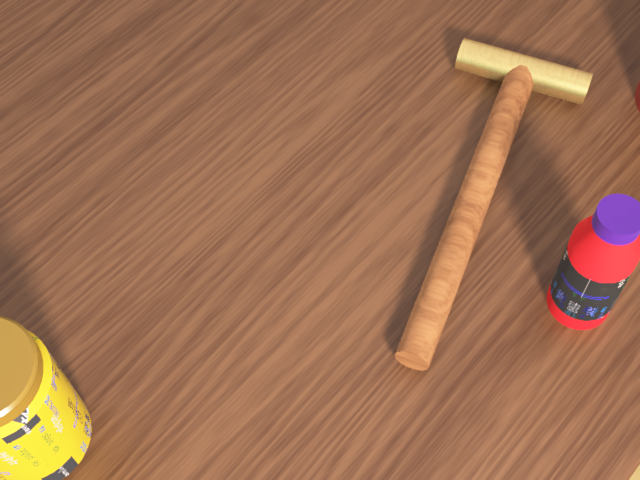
Prompt: does the hammer at (480, 182) sit closer to the lens than the bottle at (596, 263) does
A) Yes
B) No
Response: B

Prompt: Say whether the point at (226, 85) is located less than 200 cm from the camera that shot this.
A) Yes
B) No
Response: A

Prompt: farther from camera: the point at (610, 250) or the point at (368, 230)?
A) the point at (610, 250)
B) the point at (368, 230)
Response: B

Prompt: depth of the point at (568, 247)
A) 14.1 cm
B) 28.8 cm
C) 58.7 cm
Response: C

Prompt: In this picture, how far from the camera is the point at (158, 220)?
A) 69.2 cm
B) 46.0 cm
C) 104.3 cm
Response: A

